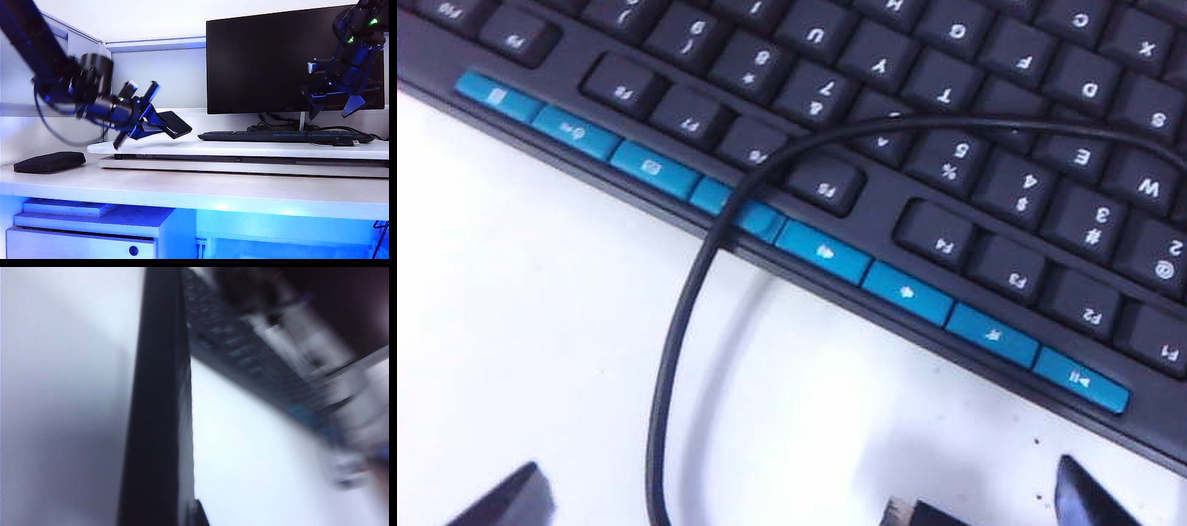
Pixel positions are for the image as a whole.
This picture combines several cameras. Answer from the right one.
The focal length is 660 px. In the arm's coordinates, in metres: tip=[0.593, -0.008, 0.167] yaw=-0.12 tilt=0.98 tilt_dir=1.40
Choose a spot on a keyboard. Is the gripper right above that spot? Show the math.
Keyboard: pixel (828, 29)
Spot straight below the gripper: (811, 488)
Offset right in the image ≈ -0.001 m
Offset up in the image ≈ 0.113 m
Image right, in the arm's axes = (cos(yaw), sin(yaw)) = (cos(-0.12), sin(-0.12)) = (0.993, -0.120)
Image up, in the arm's axes = (-sin(yaw), cos(yaw)) = (0.120, 0.993)
Move = offset right · image right + offset up · image up = -0.001 · (0.993, -0.120) + 0.113 · (0.120, 0.993) = (0.013, 0.112) m
New position = tip + move = (0.593, -0.008) + (0.013, 0.112) = (0.606, 0.104) m
Length of the move = √(0.013² + 0.112²) = 0.113 m
Lined up (within 0.02 m)? 0.113 ≥ 0.02, so no
